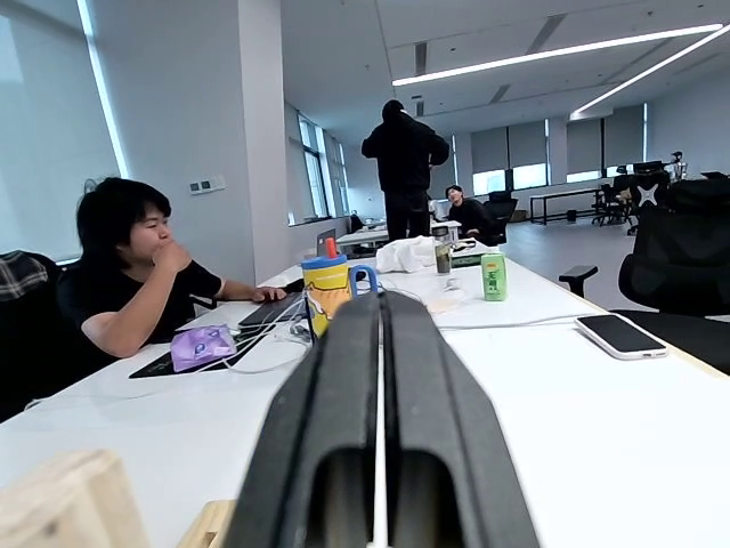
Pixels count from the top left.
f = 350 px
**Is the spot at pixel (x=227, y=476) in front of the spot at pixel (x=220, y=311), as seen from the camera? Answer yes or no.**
yes

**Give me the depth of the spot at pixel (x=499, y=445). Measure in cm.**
5.7 centimetres

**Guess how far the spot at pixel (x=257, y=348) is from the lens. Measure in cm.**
83.1 centimetres

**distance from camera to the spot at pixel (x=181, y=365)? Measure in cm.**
75.5 centimetres

